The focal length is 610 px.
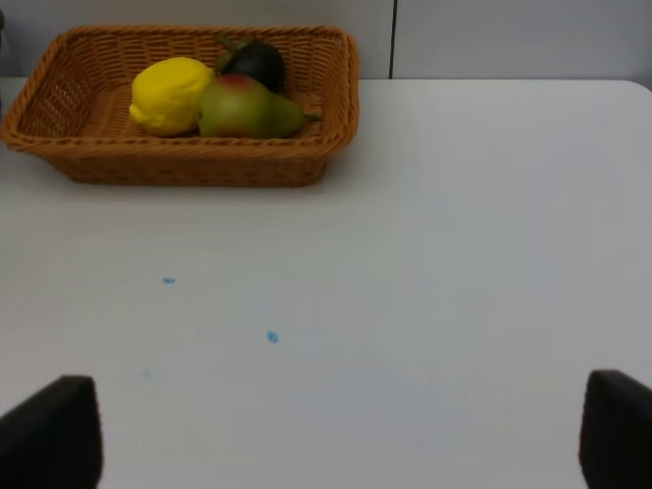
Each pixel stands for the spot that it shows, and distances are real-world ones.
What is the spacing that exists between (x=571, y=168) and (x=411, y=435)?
1.016 ft

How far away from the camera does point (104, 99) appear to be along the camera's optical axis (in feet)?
2.096

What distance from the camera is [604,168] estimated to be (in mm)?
560

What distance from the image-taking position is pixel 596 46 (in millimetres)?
638

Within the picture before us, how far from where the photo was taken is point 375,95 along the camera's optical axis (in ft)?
2.149

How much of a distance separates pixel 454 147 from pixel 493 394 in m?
0.267

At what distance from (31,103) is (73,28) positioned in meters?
0.141

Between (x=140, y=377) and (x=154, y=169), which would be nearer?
(x=140, y=377)

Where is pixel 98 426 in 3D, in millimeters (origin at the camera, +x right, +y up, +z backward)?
(-43, -34, -118)

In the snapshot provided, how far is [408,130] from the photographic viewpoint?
0.610m

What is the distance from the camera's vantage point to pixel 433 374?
41.6 centimetres

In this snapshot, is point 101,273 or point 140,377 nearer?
point 140,377

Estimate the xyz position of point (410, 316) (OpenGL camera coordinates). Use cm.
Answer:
(6.3, -4.9, -45.1)

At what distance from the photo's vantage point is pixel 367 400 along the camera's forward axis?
0.404 meters

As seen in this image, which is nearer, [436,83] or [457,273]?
[457,273]

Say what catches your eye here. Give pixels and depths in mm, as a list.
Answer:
- orange basket (184, 168): 524 mm

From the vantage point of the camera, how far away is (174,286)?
47.5 cm

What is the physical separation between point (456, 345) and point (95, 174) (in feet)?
1.113
